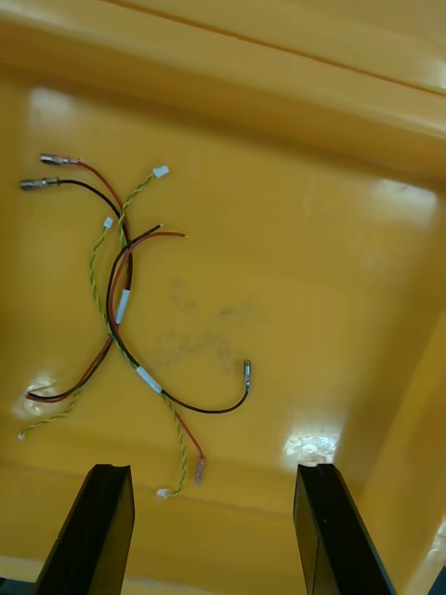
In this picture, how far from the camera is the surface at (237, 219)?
22cm
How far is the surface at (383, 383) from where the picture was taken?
25cm
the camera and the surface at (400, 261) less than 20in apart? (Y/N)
Y
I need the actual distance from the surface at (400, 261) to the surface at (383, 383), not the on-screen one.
9cm
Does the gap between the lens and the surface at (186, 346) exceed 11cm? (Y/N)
Y
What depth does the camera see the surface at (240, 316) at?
24cm
